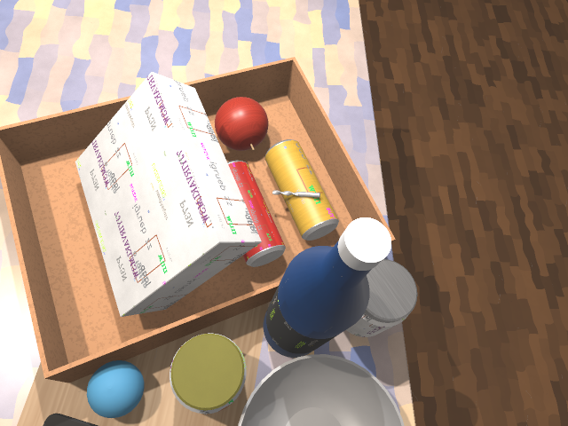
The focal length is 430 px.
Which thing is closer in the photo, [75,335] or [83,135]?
[75,335]

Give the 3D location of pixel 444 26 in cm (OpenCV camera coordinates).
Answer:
(70.2, -81.9, 190.2)

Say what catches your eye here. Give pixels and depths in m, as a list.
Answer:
- jar (386,299): 0.466 m
- can (301,179): 0.563 m
- ball (115,389): 0.434 m
- box (162,198): 0.443 m

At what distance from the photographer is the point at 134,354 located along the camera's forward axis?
0.49m

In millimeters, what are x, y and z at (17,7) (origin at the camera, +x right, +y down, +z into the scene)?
(-423, -326, 689)

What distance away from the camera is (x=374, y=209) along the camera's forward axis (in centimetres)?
54.1

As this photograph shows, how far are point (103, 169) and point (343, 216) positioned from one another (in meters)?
0.32

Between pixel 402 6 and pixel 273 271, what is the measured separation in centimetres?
176.2

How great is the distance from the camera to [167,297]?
0.48 m

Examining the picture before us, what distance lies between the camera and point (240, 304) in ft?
1.60

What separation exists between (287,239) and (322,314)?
0.25 meters

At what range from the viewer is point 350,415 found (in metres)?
0.50

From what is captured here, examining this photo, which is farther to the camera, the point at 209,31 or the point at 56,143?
the point at 209,31

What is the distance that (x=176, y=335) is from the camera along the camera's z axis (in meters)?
0.49

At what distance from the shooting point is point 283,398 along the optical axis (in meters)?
0.49

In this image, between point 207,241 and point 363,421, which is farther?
point 363,421

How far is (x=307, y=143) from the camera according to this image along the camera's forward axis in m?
0.65

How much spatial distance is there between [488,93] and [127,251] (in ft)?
5.66
